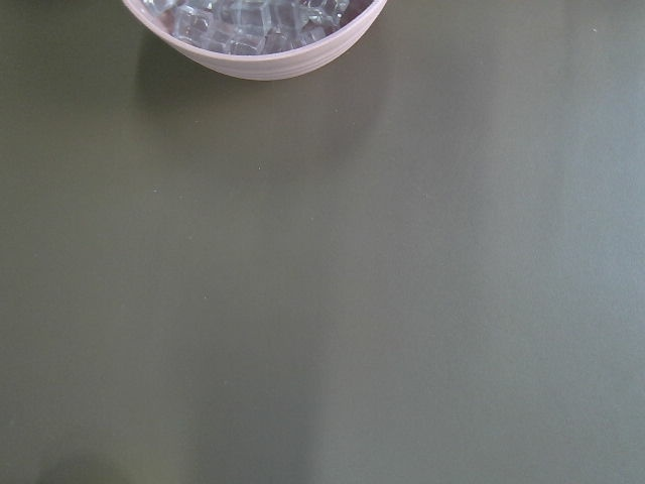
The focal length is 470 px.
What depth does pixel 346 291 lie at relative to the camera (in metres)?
0.35

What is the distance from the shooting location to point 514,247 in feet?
1.14

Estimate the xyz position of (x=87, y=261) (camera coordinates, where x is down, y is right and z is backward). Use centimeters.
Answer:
(1.6, -18.3, -36.1)

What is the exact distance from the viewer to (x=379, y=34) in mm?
372

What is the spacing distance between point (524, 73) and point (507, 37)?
0.104 feet

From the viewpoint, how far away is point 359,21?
0.896 feet

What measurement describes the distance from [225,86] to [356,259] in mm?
173

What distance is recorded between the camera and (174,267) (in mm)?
358

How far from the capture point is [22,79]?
380 millimetres

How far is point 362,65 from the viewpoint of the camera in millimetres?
370

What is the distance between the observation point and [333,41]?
0.910 ft

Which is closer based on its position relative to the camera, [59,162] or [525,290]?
[525,290]

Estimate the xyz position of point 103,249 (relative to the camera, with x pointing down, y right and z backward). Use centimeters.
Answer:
(0.7, -17.1, -36.2)

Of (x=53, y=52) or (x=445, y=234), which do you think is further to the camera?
(x=53, y=52)

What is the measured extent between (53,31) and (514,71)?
0.38 m

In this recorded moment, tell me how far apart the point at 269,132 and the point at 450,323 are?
0.20 meters

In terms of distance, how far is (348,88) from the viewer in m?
0.37

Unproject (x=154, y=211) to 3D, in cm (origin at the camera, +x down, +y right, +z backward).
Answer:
(-2.3, -13.2, -36.4)

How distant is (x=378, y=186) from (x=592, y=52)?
19.7 cm

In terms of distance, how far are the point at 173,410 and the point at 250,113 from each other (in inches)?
9.23

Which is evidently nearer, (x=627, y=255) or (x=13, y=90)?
(x=627, y=255)
